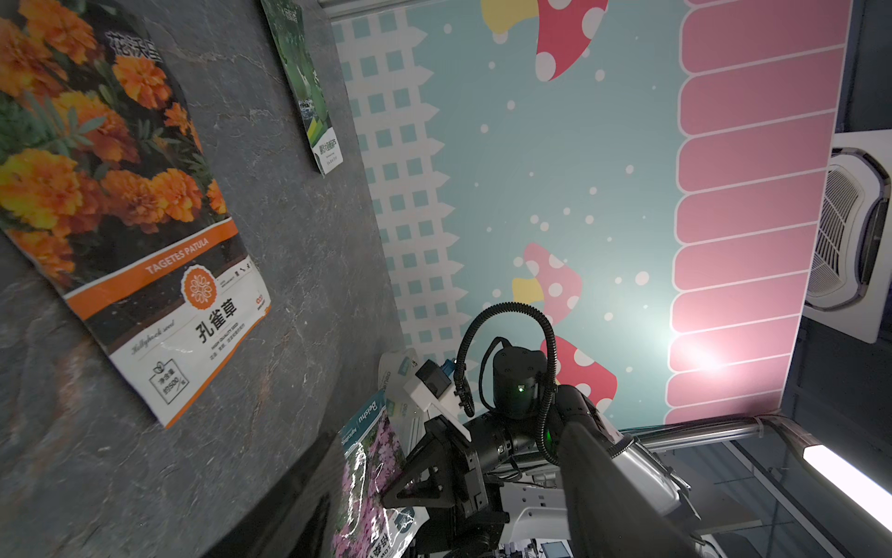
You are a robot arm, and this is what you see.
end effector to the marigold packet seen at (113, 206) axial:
3.0 inches
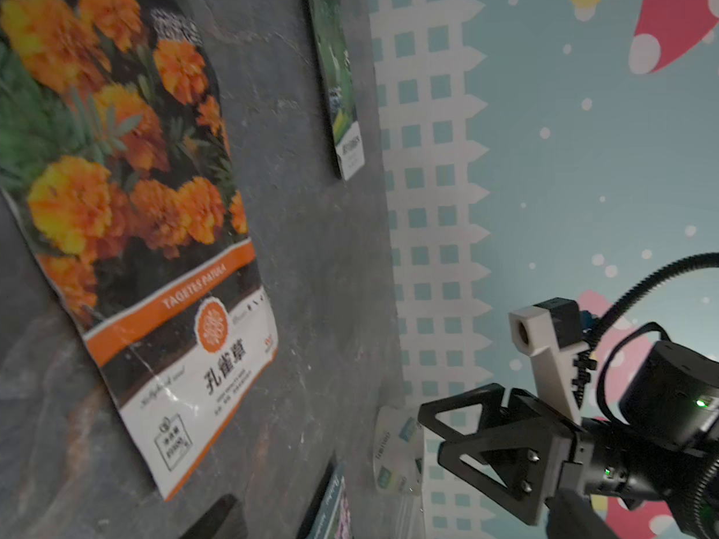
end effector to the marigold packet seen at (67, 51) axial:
3.1 inches
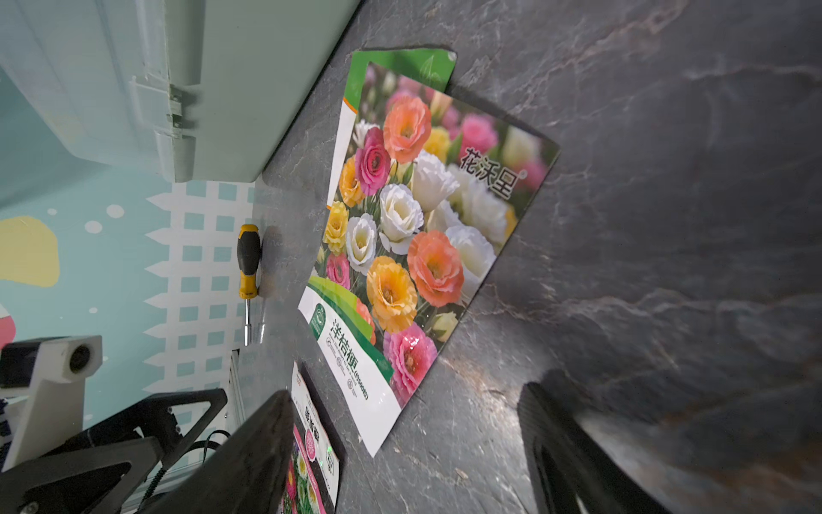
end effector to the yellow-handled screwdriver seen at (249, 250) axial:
12.6 inches
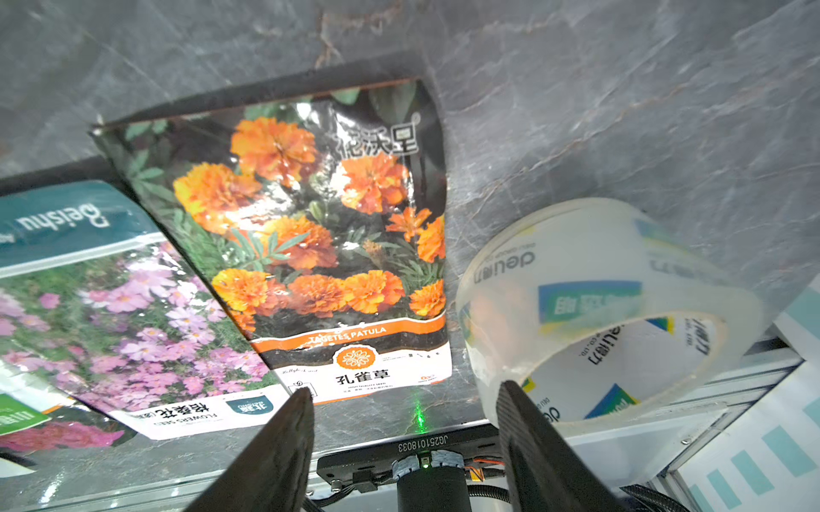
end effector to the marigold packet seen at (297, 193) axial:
1.4 inches
